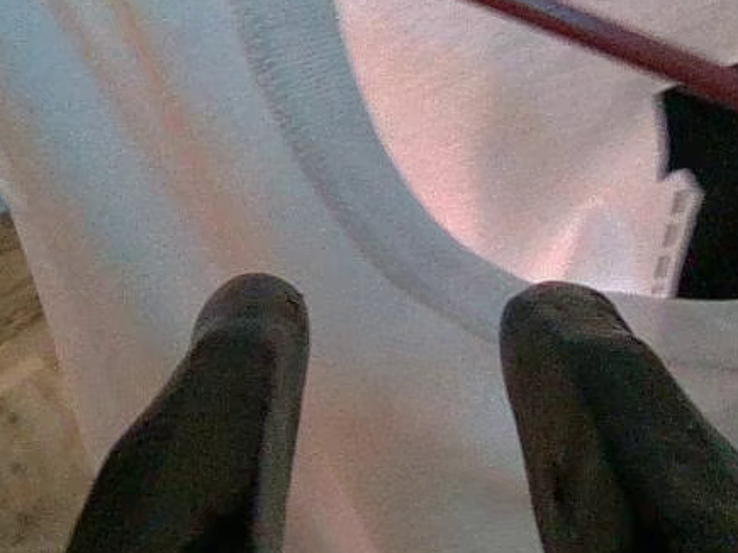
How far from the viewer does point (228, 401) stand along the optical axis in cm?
6.9

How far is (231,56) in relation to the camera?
14.7cm

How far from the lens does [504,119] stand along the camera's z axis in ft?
0.612

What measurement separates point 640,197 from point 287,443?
0.541 feet

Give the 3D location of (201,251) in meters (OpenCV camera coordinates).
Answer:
(-0.039, -0.006, 0.162)

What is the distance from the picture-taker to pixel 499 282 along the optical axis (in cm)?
17.8

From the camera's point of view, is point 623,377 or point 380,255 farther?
point 380,255

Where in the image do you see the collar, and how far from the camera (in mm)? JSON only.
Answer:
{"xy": [357, 177], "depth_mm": 161}

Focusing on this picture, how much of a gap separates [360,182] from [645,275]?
0.341 ft

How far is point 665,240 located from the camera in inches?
8.37

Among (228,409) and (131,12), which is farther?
(131,12)

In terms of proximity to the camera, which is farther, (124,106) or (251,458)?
(124,106)

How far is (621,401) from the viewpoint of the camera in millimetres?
69

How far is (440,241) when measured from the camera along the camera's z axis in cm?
17.2

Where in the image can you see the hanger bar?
[574, 33]

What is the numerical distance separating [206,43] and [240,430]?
0.346 feet

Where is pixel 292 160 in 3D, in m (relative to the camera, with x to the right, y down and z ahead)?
(-0.017, -0.027, 0.157)

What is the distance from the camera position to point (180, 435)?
65mm
